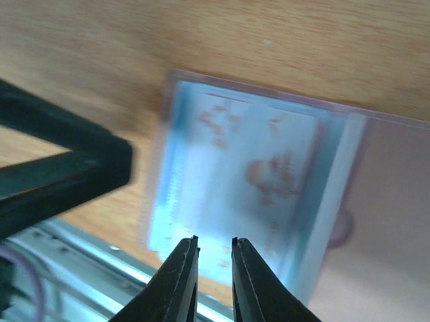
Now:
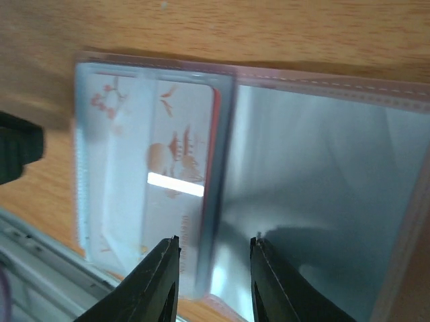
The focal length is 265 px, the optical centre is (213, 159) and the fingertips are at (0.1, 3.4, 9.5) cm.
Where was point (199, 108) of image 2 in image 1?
[304, 134]
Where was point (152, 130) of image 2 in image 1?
[255, 147]
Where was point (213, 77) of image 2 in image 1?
[320, 111]
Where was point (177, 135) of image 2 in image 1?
[279, 154]
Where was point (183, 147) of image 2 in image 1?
[284, 165]
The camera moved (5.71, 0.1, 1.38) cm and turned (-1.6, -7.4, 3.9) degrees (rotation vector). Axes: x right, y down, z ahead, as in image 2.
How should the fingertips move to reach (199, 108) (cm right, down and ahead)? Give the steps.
Match in image 1: (304, 134)
Lens distortion: small
Without the rotation = (304, 134) rotated by (1.6, 7.4, -3.9) degrees = (342, 117)
Shift in x = 342 − 199 = 143 px
Pixels from centre = 342 − 213 = 129 px
Depth = (focal length × move right − pixels from centre × move ahead) / shift = (265 × 5.71 − 129 × 1.38) / 143 = (1513.15 − 178.02) / 143 = 1335.13 / 143 = 9.3 cm
Right of the camera = (x − centre x) × depth / focal length = (199 − 213) × 9.3 / 265 = -0.5 cm
Down from the camera = (y − centre y) × depth / focal length = (108 − 159) × 9.3 / 265 = -1.8 cm
From the fingertips = (right, down, depth) − fingertips = (-0.5, -1.8, 9.3) − (0.1, 3.4, 9.5) = (-0.6, -5.2, -0.2) cm
Would closing now pinch that exact spot? no
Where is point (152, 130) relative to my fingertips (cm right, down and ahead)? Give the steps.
Match in image 1: (255, 147)
Lens distortion: small
Without the rotation = (255, 147) rotated by (1.6, 7.4, -3.9) degrees = (290, 135)
Shift in x = 290 − 152 = 138 px
Pixels from centre = 290 − 213 = 77 px
Depth = (focal length × move right − pixels from centre × move ahead) / shift = (265 × 5.71 − 77 × 1.38) / 138 = (1513.15 − 106.26) / 138 = 1406.89 / 138 = 10.2 cm
Right of the camera = (x − centre x) × depth / focal length = (152 − 213) × 10.2 / 265 = -2.3 cm
Down from the camera = (y − centre y) × depth / focal length = (130 − 159) × 10.2 / 265 = -1.1 cm
From the fingertips = (right, down, depth) − fingertips = (-2.3, -1.1, 10.2) − (0.1, 3.4, 9.5) = (-2.4, -4.5, 0.7) cm
Would closing now pinch that exact spot? no
